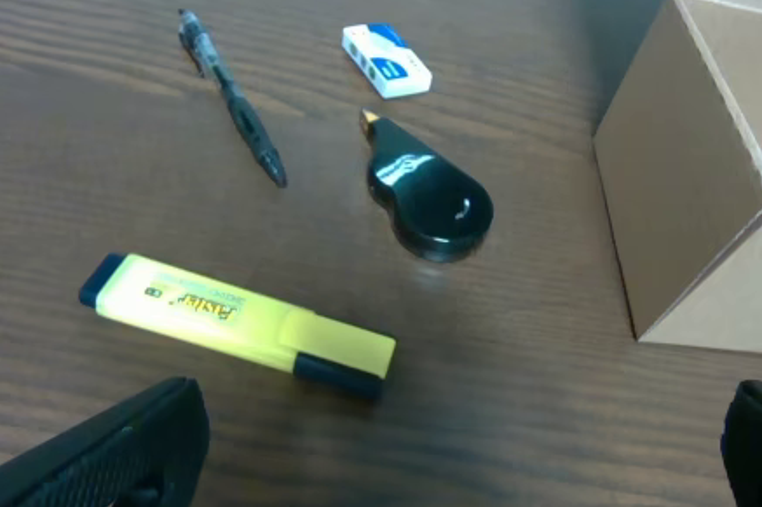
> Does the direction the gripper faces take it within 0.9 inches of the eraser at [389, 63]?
No.
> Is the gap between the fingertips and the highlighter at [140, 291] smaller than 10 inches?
Yes.
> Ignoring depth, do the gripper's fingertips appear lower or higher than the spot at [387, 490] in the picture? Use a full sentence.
In the picture, the gripper's fingertips appear higher than the spot at [387, 490].
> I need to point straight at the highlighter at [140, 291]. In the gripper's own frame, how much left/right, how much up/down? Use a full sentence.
The in-plane displacement from the gripper axis to the highlighter at [140, 291] amounts to 5 inches to the left and 2 inches down.
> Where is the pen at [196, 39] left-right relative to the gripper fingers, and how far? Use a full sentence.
The lateral shift required before the jaws line up with the pen at [196, 39] is 6 inches to the left.
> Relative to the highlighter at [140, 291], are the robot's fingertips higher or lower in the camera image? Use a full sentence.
In the camera image, the robot's fingertips appear lower than the highlighter at [140, 291].
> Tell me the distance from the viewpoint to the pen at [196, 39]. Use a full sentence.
In this image, the depth of the pen at [196, 39] is roughly 12 inches.
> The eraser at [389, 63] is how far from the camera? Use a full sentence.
In this image, the depth of the eraser at [389, 63] is roughly 12 inches.
